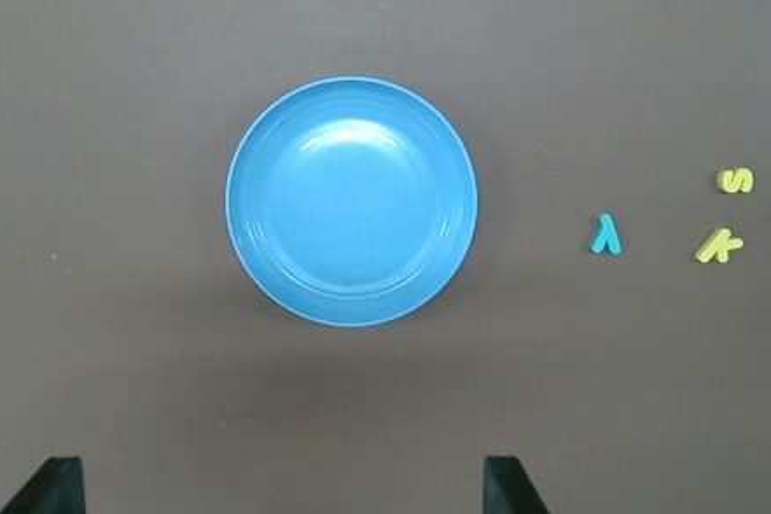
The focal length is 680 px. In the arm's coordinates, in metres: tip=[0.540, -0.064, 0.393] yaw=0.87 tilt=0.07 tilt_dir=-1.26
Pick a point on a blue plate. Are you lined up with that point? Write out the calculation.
Blue plate: at (352, 198)
Where the gripper would land: (335, 219)
Offset right in the image ~ 0.013 m
Offset up in the image ~ 0.017 m
Image right, in the arm's axes = (cos(yaw), sin(yaw)) = (cos(0.87), sin(0.87)) = (0.645, 0.764)
Image up, in the arm's axes = (-sin(yaw), cos(yaw)) = (-0.764, 0.645)
Move = offset right * image right + offset up * image up = 0.013 * (0.645, 0.764) + 0.017 * (-0.764, 0.645) = (-0.005, 0.021) m
Target = tip + move = (0.540, -0.064) + (-0.005, 0.021) = (0.535, -0.043) m
Distance to move = sqrt((-0.005)**2 + 0.021**2) = 0.022 m
Lined up (within 0.02 m)? 0.022 >= 0.02, so no
